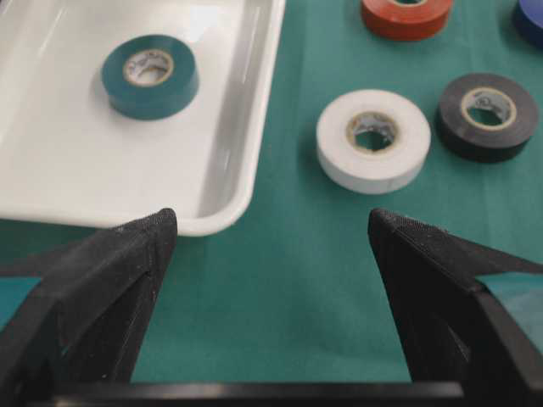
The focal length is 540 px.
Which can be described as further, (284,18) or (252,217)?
(284,18)

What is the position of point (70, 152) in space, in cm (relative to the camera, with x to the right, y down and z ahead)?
(-13.9, -3.4, 39.1)

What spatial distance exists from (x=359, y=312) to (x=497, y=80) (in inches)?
7.76

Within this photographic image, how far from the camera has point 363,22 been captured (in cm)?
44.4

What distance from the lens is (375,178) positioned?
347 mm

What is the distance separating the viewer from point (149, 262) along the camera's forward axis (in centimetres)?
14.0

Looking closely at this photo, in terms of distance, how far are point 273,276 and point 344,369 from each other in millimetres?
69

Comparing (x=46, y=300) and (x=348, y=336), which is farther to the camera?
(x=348, y=336)

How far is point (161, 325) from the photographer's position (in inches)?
12.73

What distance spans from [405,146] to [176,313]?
182 millimetres

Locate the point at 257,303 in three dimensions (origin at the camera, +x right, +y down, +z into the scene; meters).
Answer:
(-0.004, 0.063, 0.327)

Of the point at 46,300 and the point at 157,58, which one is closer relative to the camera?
the point at 46,300

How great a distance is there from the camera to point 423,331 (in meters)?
0.13

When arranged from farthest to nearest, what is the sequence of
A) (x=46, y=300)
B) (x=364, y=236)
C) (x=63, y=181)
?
1. (x=63, y=181)
2. (x=364, y=236)
3. (x=46, y=300)

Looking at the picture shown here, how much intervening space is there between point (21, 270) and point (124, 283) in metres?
0.02

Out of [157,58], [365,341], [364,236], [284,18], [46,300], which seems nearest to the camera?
[46,300]

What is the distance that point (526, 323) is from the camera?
3.53 inches

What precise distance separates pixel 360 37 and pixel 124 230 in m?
0.35

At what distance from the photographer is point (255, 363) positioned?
1.014 feet

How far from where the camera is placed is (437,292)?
11.5cm

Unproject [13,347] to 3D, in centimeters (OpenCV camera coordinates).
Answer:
(-4.1, 2.4, 8.8)

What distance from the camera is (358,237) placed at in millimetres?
346

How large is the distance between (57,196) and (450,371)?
31.3cm
